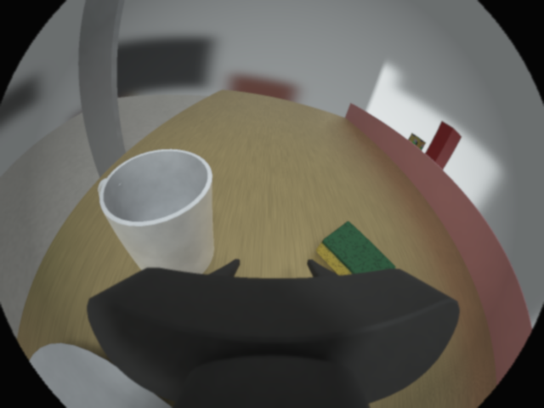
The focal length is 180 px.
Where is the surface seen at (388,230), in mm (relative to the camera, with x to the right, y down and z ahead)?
(201, 46, 264)

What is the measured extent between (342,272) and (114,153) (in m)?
1.39

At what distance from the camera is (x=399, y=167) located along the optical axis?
0.55 metres

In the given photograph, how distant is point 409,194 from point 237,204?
0.47 metres

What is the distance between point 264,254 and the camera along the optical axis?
0.19m

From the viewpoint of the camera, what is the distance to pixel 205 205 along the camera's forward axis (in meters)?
0.11

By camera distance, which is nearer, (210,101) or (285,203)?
(285,203)

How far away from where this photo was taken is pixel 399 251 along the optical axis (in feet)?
0.77

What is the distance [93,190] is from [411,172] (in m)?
0.83

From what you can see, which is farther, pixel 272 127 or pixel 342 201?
pixel 272 127

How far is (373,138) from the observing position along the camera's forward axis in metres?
0.73

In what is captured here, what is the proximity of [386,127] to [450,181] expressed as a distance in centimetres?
40.8

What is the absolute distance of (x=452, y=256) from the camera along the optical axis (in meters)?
0.25

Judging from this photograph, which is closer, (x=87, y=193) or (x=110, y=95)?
(x=87, y=193)

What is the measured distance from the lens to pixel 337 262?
180 millimetres

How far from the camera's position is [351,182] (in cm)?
35.4

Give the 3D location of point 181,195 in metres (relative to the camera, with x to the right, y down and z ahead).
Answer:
(-0.095, -0.009, 0.173)
